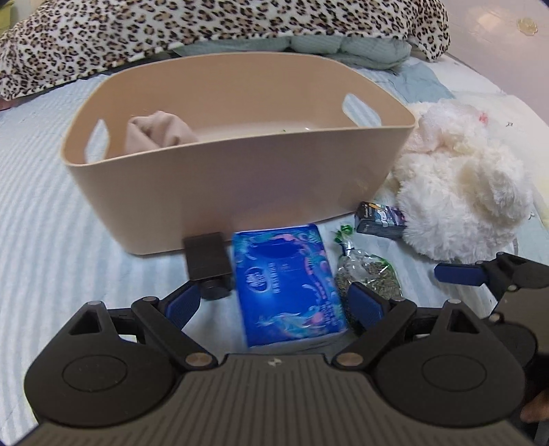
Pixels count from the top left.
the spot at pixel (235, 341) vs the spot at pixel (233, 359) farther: The spot at pixel (235, 341)
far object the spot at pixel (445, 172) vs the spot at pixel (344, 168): The spot at pixel (445, 172)
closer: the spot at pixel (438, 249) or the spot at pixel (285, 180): The spot at pixel (285, 180)
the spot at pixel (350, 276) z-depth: 19.7 cm
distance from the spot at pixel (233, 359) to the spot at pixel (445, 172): 26.7 cm
